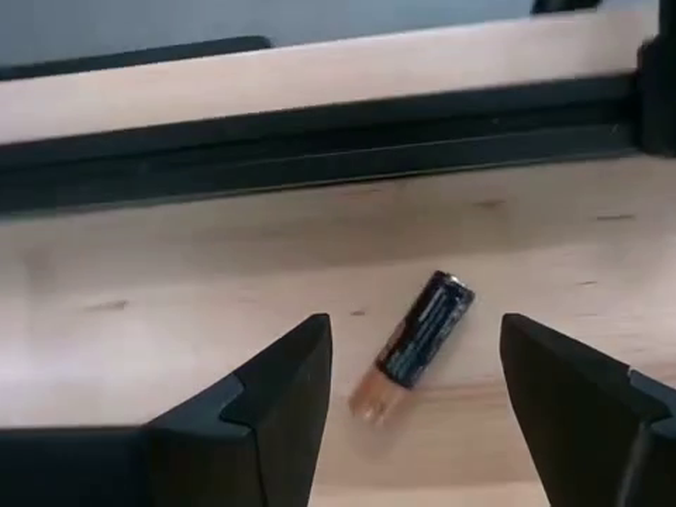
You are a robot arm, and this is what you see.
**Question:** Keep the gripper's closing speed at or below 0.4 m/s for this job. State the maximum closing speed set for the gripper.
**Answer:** 0.4 m/s

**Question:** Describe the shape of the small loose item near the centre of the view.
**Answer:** It is a slim cylinder.

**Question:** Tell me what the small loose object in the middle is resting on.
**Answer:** It is resting on a light wooden surface.

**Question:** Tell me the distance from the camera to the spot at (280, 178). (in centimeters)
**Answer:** 13.9 centimeters

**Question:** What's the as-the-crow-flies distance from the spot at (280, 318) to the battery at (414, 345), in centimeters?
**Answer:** 4.4 centimeters

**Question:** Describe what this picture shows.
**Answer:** A black and copper-coloured battery lies on pale wood between two dark gripper fingers, with a long black bar running across behind it.

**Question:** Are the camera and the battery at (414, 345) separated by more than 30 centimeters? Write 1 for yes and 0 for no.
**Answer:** 0

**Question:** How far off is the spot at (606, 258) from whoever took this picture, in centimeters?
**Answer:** 13.3 centimeters

